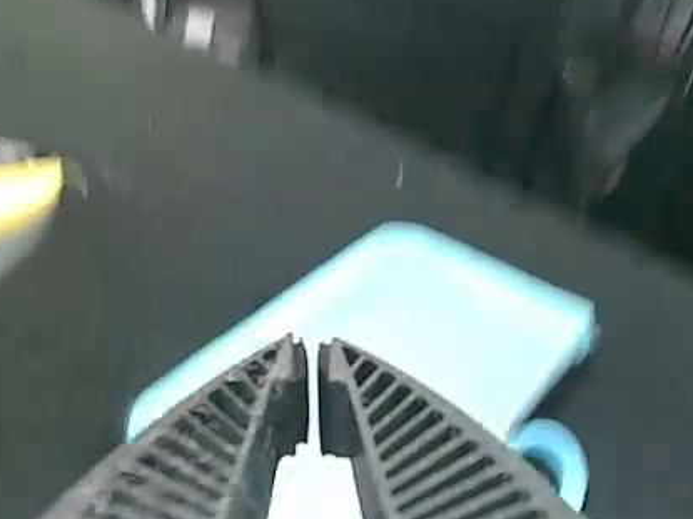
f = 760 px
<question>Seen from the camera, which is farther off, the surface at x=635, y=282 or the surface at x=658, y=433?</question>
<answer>the surface at x=635, y=282</answer>
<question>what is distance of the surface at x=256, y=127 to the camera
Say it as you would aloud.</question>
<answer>fifty-one centimetres</answer>
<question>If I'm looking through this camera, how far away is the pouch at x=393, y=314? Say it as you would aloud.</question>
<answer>thirty-eight centimetres</answer>
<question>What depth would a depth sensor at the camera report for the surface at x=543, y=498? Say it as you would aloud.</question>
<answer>nine centimetres</answer>
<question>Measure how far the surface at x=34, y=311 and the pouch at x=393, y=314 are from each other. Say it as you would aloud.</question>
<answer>seventeen centimetres</answer>
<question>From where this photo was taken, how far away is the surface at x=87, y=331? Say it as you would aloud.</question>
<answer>thirty-five centimetres</answer>
